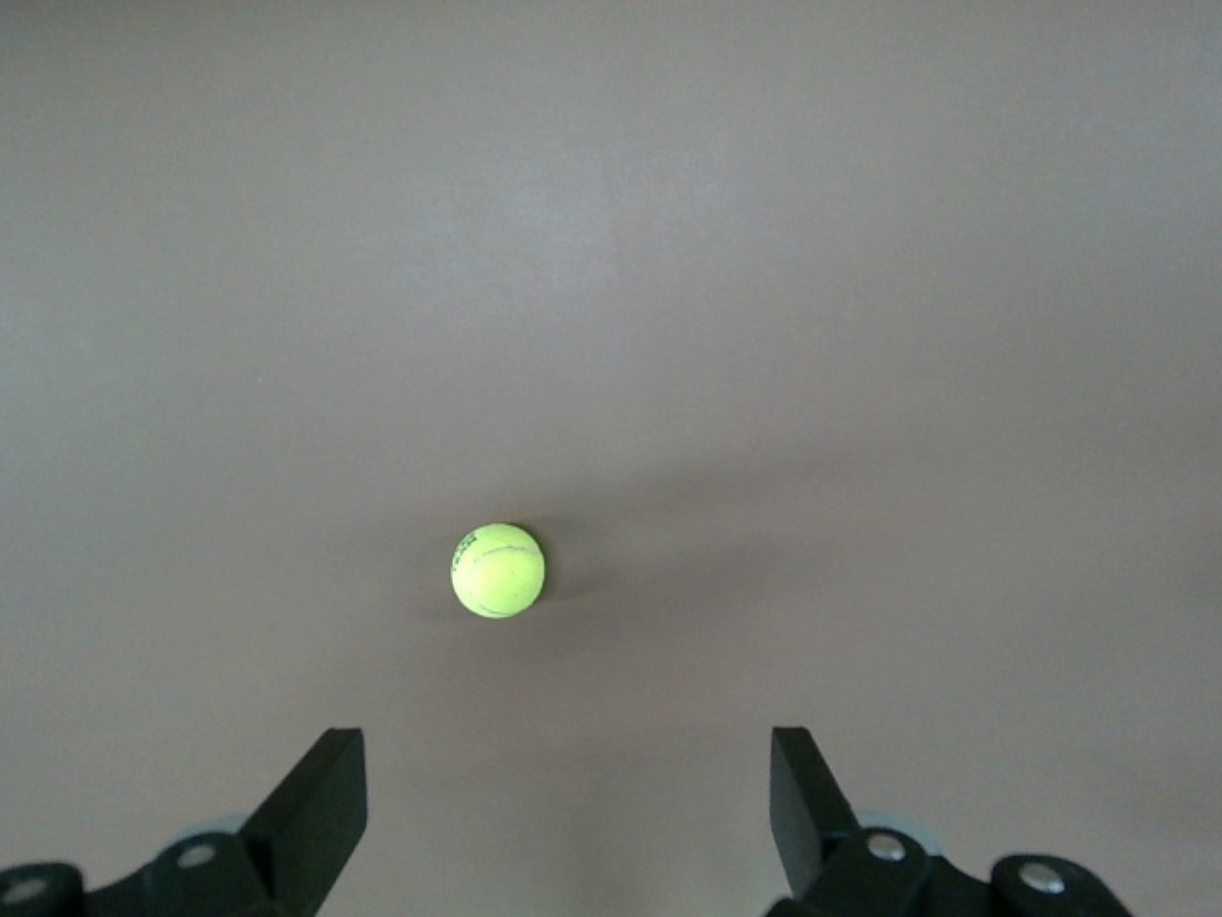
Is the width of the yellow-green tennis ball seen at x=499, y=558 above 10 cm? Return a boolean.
false
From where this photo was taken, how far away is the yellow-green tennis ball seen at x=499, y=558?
50.2 cm
